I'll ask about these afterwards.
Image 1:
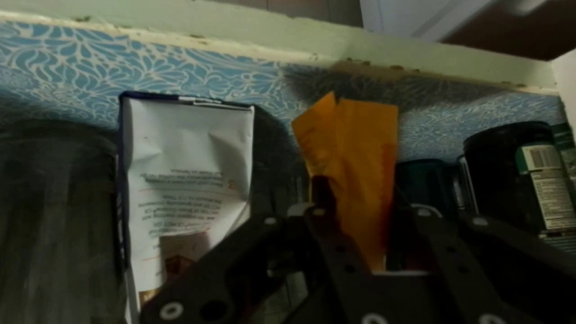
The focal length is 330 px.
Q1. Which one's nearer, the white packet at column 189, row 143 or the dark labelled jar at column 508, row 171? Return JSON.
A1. {"answer": "white packet"}

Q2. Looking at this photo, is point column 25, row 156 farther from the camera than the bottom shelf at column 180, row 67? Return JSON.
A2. {"answer": true}

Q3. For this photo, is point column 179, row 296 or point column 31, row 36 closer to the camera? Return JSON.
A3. {"answer": "point column 179, row 296"}

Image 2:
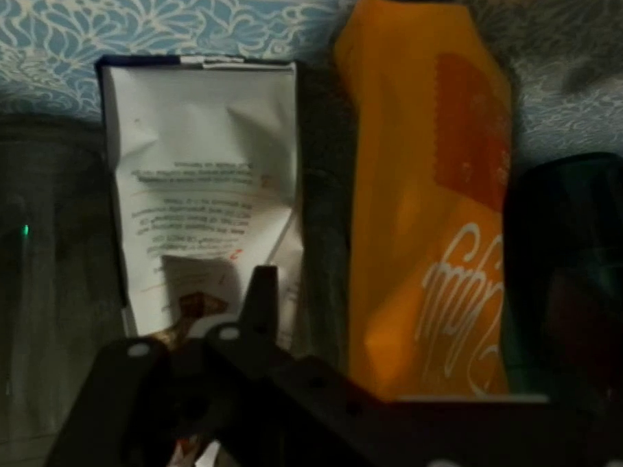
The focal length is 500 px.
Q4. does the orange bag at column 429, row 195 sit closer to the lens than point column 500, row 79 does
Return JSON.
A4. {"answer": true}

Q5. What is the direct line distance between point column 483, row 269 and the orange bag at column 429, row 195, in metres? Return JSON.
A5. {"answer_m": 0.046}

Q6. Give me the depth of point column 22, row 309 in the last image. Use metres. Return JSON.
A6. {"answer_m": 0.202}

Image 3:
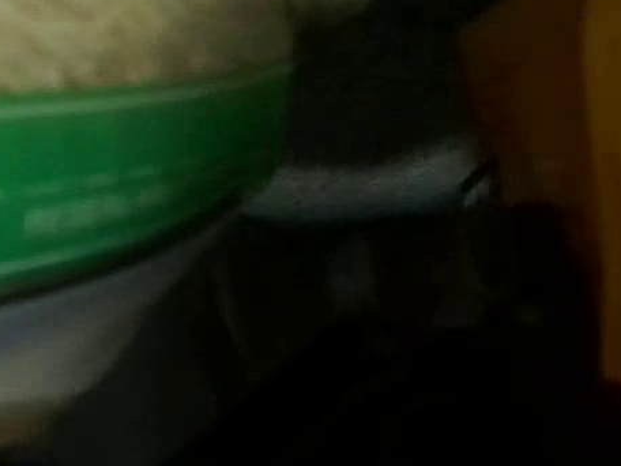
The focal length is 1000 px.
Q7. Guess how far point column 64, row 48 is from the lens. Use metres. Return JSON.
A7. {"answer_m": 0.094}

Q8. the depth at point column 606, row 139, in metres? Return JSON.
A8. {"answer_m": 0.135}

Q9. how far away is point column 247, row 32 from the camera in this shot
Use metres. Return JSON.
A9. {"answer_m": 0.111}

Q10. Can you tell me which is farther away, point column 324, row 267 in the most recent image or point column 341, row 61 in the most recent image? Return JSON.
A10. {"answer": "point column 324, row 267 in the most recent image"}

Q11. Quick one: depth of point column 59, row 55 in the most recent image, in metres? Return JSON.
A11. {"answer_m": 0.093}

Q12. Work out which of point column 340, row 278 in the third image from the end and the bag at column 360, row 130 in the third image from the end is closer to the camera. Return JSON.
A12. {"answer": "point column 340, row 278 in the third image from the end"}

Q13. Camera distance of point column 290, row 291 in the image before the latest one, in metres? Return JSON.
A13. {"answer_m": 0.189}

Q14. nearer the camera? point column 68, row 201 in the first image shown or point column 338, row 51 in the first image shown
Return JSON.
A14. {"answer": "point column 338, row 51 in the first image shown"}

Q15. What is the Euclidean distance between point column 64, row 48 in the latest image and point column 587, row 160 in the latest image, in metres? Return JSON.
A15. {"answer_m": 0.074}

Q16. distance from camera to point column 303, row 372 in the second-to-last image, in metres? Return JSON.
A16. {"answer_m": 0.094}

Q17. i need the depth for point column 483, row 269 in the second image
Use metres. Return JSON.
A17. {"answer_m": 0.178}

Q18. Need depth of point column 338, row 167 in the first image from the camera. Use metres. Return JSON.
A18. {"answer_m": 0.146}

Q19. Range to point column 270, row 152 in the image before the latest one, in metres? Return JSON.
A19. {"answer_m": 0.179}

